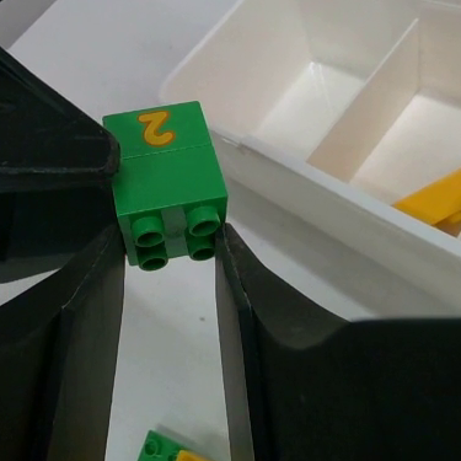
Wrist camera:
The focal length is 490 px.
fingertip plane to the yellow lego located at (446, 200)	70 mm
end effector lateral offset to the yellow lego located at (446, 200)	Right 142 mm
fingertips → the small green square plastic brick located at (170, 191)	20 mm
